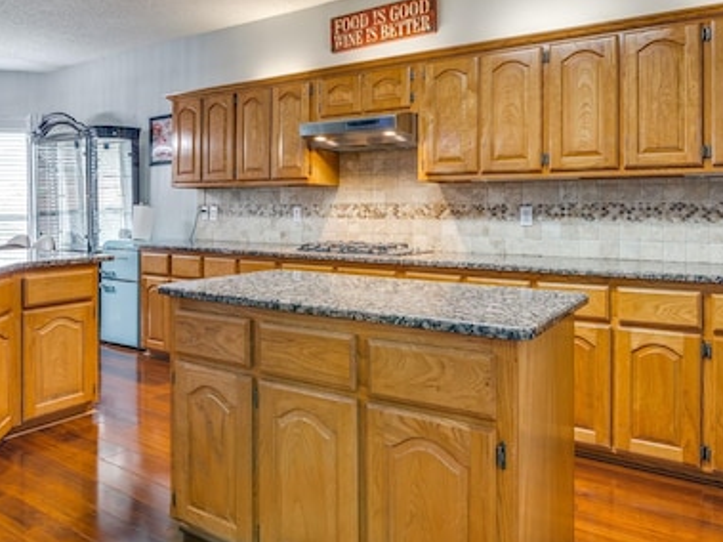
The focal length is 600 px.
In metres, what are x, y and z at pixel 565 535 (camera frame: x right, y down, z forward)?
(0.62, 0.80, 1.98)

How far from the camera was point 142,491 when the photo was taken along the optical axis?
102 inches

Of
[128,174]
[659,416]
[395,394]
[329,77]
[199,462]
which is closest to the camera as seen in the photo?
[395,394]

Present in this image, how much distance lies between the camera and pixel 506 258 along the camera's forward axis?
3.60m

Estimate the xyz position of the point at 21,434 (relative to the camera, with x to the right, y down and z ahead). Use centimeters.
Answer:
(-181, 86, 316)

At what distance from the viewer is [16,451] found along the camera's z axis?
9.68 feet

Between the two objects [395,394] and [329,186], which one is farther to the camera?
[329,186]

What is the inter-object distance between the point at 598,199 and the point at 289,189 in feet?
7.71

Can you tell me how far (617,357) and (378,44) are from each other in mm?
2642

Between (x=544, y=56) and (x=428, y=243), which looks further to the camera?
(x=428, y=243)

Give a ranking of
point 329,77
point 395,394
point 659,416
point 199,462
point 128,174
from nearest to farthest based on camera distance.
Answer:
point 395,394
point 199,462
point 659,416
point 329,77
point 128,174

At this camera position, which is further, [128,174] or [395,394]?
[128,174]

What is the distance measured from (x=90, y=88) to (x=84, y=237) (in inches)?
68.8

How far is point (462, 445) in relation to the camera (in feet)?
5.28

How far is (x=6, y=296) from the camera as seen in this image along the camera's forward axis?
9.43 ft

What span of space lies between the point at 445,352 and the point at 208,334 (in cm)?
87

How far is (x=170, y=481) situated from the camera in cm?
245

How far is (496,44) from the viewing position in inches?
136

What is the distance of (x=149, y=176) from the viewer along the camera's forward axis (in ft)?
18.8

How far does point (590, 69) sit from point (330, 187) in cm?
205

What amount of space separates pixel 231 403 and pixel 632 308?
6.32ft

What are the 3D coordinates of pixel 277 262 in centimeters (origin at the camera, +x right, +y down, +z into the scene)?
(-58, -7, 410)

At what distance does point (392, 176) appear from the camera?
170 inches
